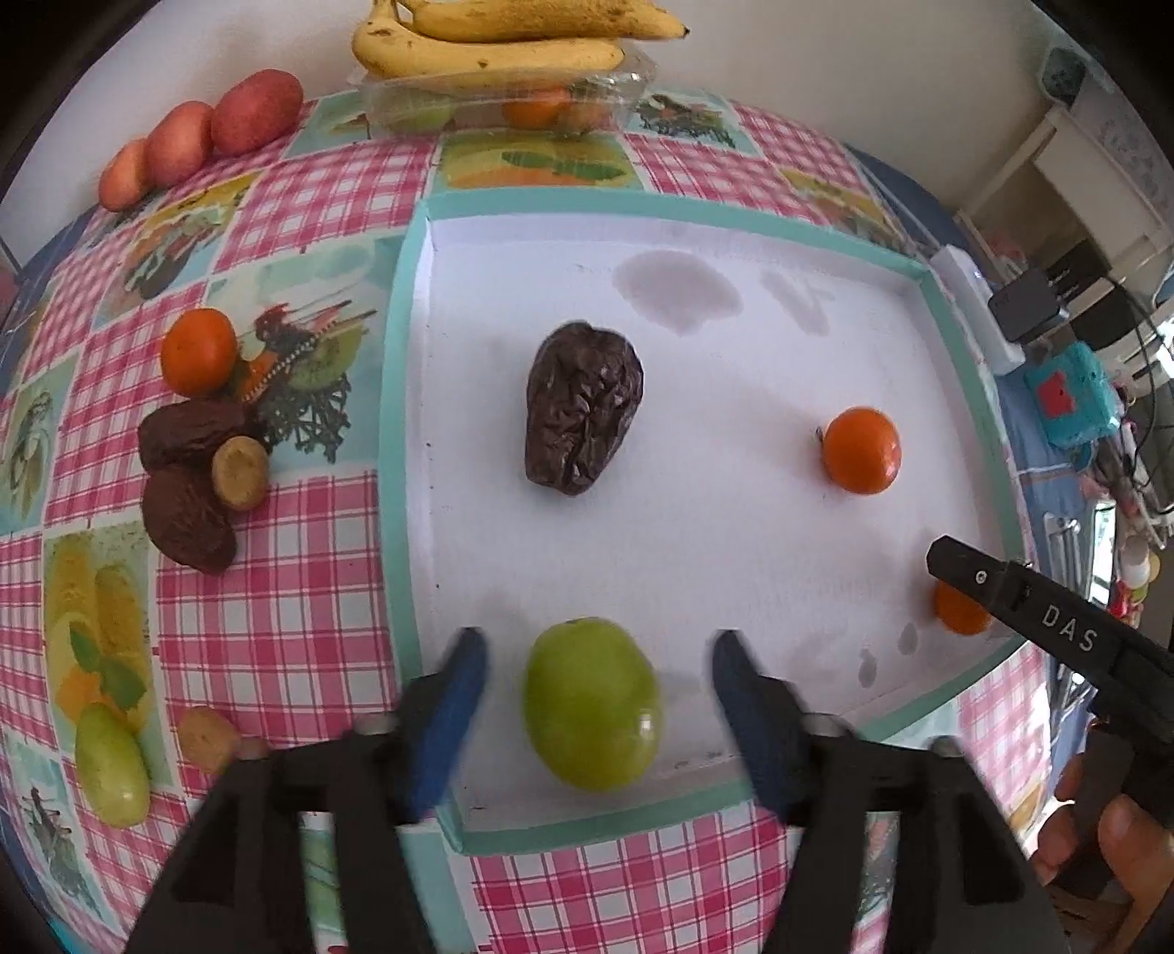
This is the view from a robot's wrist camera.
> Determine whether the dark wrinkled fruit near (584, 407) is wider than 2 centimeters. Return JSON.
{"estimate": true}
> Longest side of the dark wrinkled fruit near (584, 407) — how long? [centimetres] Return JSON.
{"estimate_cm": 5.4}
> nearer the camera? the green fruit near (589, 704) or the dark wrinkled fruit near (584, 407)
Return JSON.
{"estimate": "green fruit"}
